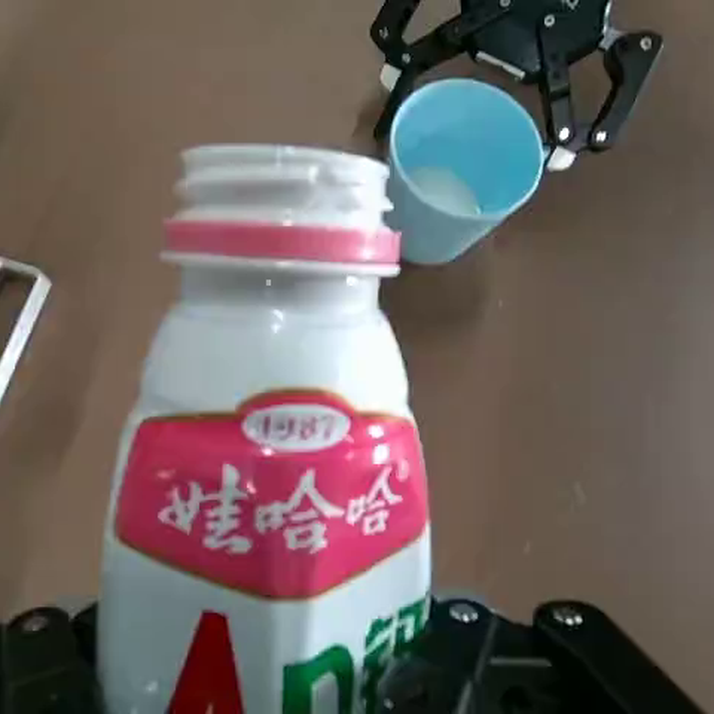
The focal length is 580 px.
From this photo, how wide is the red label?
=> 27 mm.
From the camera, how far is the red label?
(1) 77 mm
(2) 45 mm
=> (1)
Let me know the length of the red label.
(1) 112 mm
(2) 47 mm
(3) 72 mm
=> (2)
